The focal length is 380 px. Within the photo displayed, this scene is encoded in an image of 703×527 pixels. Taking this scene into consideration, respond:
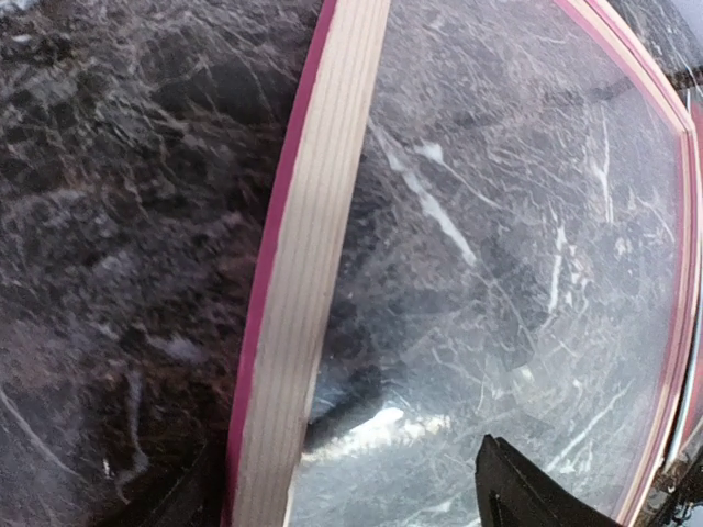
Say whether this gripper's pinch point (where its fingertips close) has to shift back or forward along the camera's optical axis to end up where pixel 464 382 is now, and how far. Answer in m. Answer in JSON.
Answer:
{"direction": "forward", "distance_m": 0.037}

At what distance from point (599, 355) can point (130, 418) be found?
0.218 m

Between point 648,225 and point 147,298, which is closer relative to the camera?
point 147,298

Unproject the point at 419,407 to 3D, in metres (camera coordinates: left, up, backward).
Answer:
(-0.027, -0.049, -0.122)

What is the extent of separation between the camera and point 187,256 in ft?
0.303

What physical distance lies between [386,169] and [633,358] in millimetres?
216

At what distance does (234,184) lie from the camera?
0.097 m

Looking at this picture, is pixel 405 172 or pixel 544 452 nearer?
pixel 405 172

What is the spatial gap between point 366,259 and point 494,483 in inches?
2.88

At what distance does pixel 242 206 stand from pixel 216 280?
0.068ft

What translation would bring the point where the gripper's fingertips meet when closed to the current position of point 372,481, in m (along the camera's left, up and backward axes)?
(-0.008, -0.021, -0.024)

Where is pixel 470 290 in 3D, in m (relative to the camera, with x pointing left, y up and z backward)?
(-0.046, -0.009, -0.129)

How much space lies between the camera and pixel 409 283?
0.389ft

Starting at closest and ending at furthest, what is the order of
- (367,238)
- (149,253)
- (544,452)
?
(149,253), (367,238), (544,452)

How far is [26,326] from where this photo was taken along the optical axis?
0.075 meters

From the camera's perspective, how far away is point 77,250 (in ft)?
0.264

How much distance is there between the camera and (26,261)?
0.245ft

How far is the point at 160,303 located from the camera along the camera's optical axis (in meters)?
0.090

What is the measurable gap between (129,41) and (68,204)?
49mm

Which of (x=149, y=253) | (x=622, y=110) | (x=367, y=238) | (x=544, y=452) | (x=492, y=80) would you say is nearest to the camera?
(x=149, y=253)

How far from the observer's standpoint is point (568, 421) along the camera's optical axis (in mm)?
162

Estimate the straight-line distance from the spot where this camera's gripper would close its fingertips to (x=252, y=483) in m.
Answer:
0.031

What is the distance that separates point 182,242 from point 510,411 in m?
0.141

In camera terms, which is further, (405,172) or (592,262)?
(592,262)

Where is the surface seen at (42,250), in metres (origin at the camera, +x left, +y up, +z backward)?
(0.078, 0.004, -0.076)

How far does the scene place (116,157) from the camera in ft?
0.275

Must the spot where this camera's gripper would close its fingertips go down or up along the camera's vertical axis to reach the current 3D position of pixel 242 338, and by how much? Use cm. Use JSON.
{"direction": "up", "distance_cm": 3.4}
